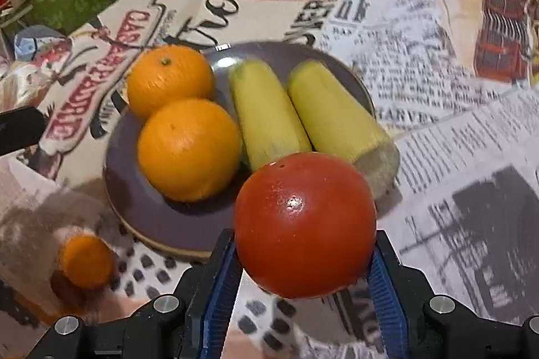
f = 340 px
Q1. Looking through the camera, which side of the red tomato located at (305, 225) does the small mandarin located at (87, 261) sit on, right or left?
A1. left

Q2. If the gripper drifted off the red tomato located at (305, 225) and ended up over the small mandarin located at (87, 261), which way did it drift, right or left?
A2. left

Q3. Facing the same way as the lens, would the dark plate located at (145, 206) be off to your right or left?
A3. left

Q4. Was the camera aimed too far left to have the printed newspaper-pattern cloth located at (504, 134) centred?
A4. yes

